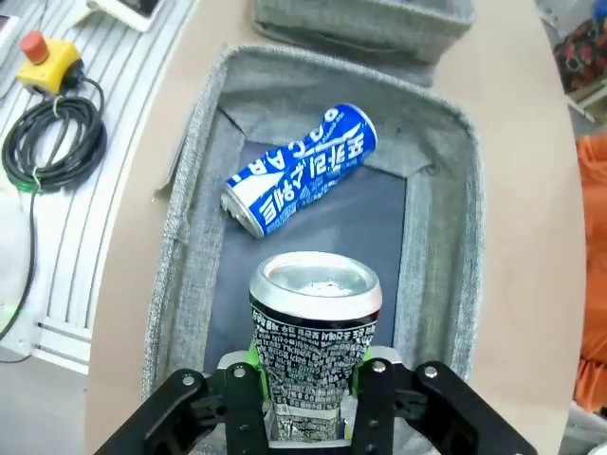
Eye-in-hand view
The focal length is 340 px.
Q1. From the camera, how far is the dark can at column 314, row 327? A rough figure will do.
A1. Seen from the camera, the dark can at column 314, row 327 lies at a depth of 0.10 m.

Q2. From the camera, how far is the spot at column 38, row 82? A rough figure will do.
A2. Seen from the camera, the spot at column 38, row 82 lies at a depth of 0.34 m.

Q3. From the camera, how far is the spot at column 28, row 317? A rough figure will do.
A3. Seen from the camera, the spot at column 28, row 317 lies at a depth of 0.33 m.

Q4. From the camera, how far is the spot at column 527, row 114? A rough figure will do.
A4. Seen from the camera, the spot at column 527, row 114 lies at a depth of 0.40 m.

Q5. From the camera, how far is the spot at column 525, row 289? A rough figure will do.
A5. Seen from the camera, the spot at column 525, row 289 lies at a depth of 0.34 m.

Q6. From the camera, how far is the spot at column 118, row 226? A rough figure will do.
A6. Seen from the camera, the spot at column 118, row 226 lies at a depth of 0.27 m.

Q7. What distance separates the spot at column 210, row 201 from the camera? A rough figure will do.
A7. The distance from the camera to the spot at column 210, row 201 comes out to 0.28 m.

Q8. how far apart the spot at column 28, row 317 and the dark can at column 314, row 327
A rough figure will do.
A8. Straight-line distance, the spot at column 28, row 317 to the dark can at column 314, row 327: 0.43 m.

